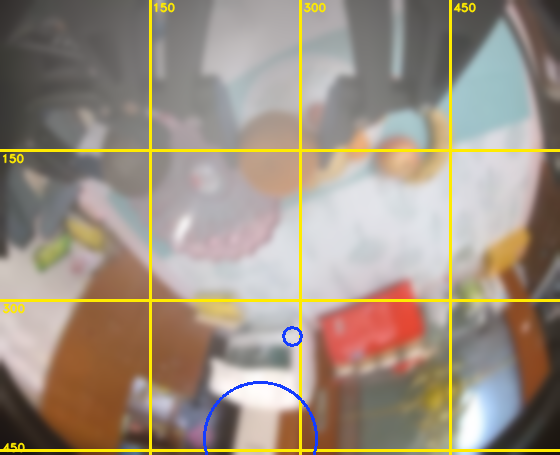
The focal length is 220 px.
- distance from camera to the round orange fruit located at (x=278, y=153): 9.5 cm
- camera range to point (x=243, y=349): 56.1 cm
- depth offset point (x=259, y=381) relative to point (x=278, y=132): 33.9 cm
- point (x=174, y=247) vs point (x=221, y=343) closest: point (x=174, y=247)
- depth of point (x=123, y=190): 11.6 cm
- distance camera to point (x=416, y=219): 36.3 cm
